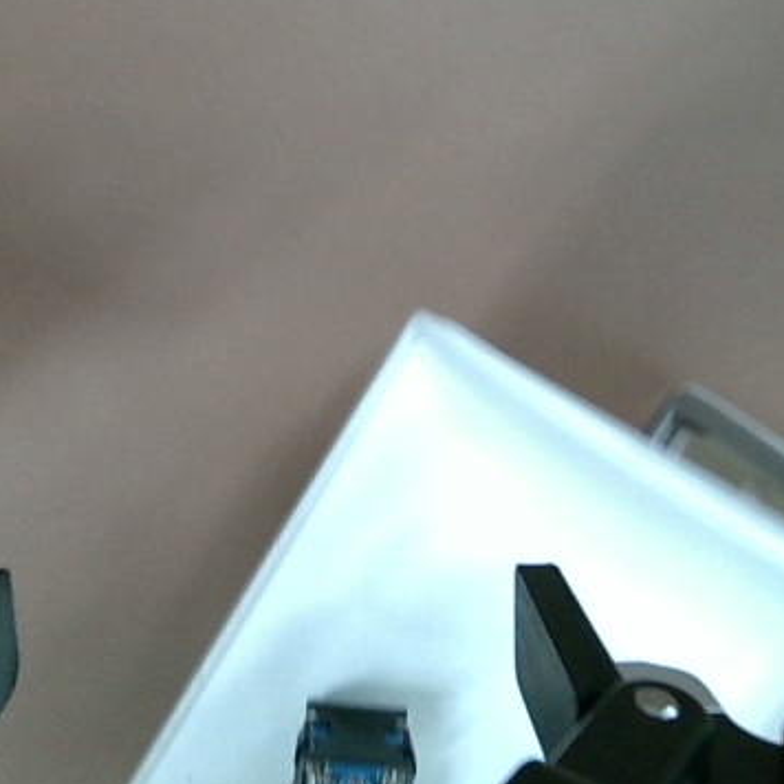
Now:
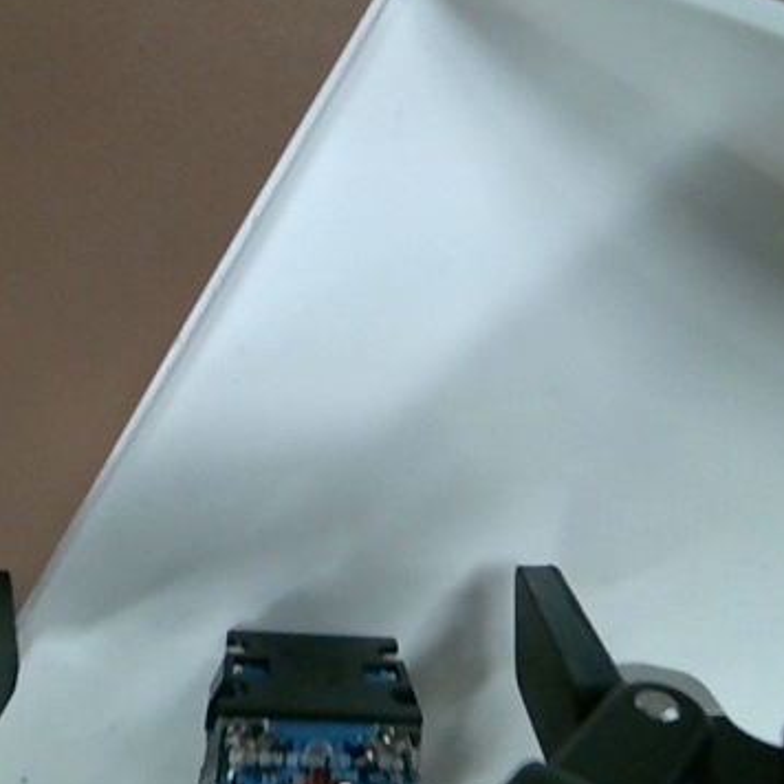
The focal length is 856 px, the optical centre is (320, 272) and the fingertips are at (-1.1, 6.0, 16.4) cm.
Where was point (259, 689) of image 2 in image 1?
[324, 742]
